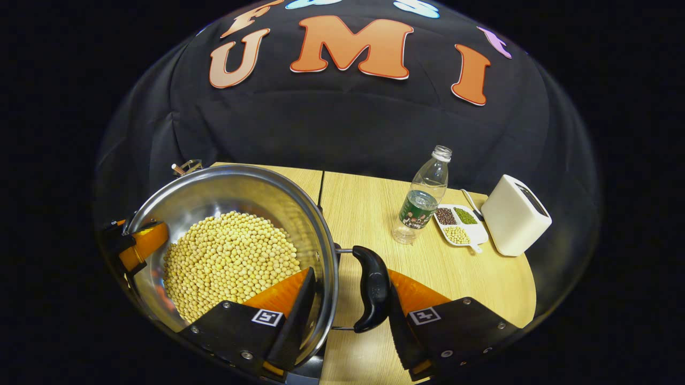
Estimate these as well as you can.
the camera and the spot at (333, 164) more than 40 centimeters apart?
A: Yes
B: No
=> A
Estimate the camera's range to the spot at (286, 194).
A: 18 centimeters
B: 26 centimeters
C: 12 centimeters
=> A
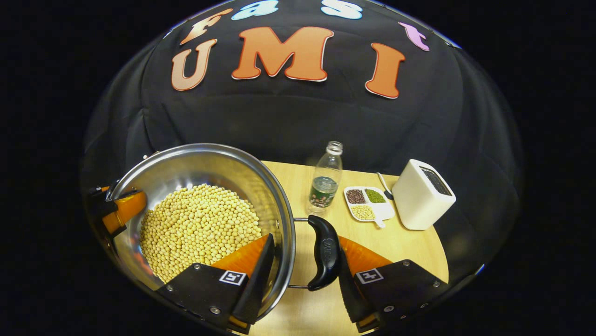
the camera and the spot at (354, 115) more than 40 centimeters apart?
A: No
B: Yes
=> B
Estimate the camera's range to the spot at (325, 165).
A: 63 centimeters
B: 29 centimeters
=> B
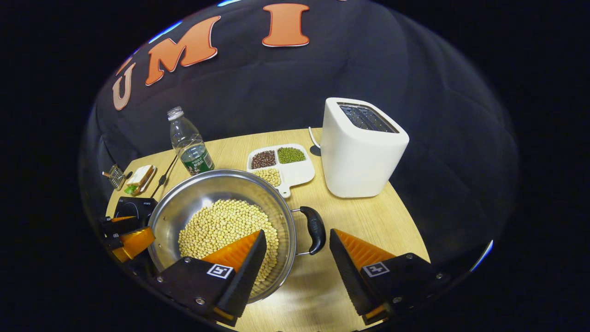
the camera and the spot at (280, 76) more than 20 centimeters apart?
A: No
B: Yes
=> B
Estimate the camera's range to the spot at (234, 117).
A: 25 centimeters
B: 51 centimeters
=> B
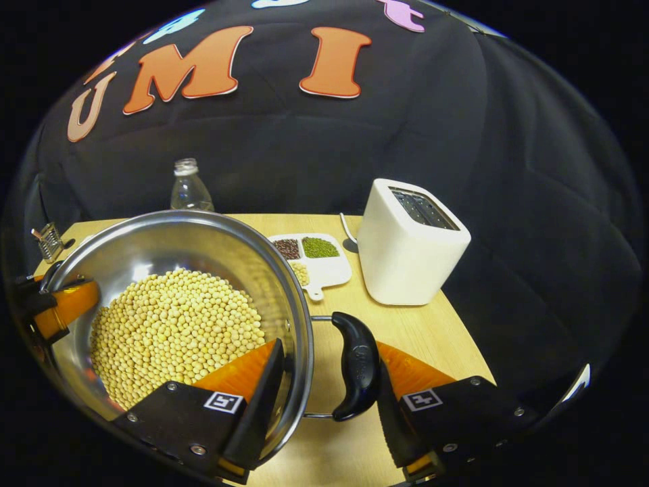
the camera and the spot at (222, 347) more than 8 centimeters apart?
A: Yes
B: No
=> A
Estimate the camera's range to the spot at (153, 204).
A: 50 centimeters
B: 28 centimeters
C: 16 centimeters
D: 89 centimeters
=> A
